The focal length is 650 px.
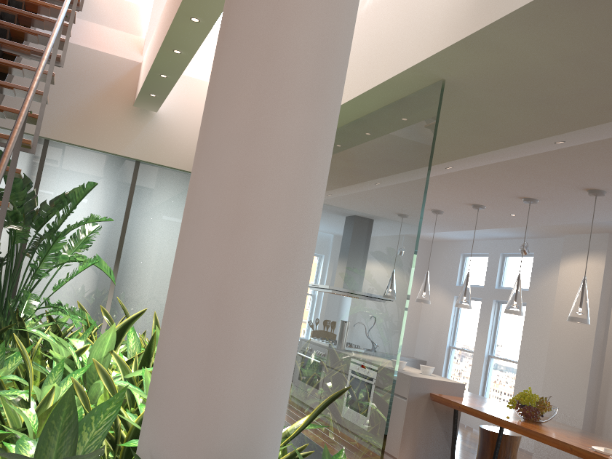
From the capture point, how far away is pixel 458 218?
281 inches

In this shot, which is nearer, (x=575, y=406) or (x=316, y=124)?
(x=316, y=124)

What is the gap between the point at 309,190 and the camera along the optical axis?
147cm

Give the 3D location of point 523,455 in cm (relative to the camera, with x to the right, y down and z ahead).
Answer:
(257, 268, 764)

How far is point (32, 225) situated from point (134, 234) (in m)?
1.31

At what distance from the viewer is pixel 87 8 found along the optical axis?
559cm

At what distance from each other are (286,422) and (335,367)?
1.93 ft

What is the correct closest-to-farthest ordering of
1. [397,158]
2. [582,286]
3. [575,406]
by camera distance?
1. [397,158]
2. [582,286]
3. [575,406]

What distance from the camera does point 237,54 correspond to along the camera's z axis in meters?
1.46

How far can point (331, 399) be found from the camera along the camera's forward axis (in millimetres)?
2532

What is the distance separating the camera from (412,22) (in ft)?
8.22

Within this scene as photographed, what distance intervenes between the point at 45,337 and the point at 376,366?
182 centimetres

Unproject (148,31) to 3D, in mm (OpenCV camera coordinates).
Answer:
(-1367, -1720, 5621)

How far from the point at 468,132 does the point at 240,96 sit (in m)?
1.92

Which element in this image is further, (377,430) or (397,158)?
(397,158)

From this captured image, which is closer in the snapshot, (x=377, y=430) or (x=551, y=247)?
(x=377, y=430)

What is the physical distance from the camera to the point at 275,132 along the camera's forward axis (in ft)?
4.66

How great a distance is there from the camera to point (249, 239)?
1.39m

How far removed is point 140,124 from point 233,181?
436 cm

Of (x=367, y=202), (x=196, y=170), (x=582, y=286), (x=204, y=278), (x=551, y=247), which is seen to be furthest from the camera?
(x=551, y=247)

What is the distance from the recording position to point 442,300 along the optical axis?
34.3 feet

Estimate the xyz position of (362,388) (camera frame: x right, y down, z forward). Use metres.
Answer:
(0.23, 0.64, 2.58)

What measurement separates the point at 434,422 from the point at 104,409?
16.0 ft
